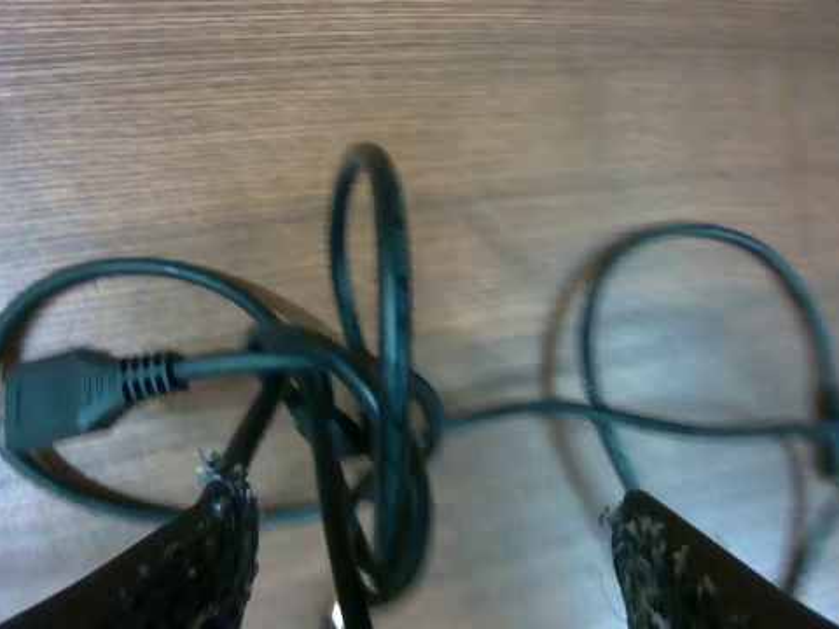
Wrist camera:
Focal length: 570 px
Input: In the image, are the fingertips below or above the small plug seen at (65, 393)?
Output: In the image, the fingertips are below the small plug seen at (65, 393).
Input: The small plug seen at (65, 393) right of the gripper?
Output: no
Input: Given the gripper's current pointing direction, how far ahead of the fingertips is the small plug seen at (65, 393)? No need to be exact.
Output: Estimated 4 centimeters.
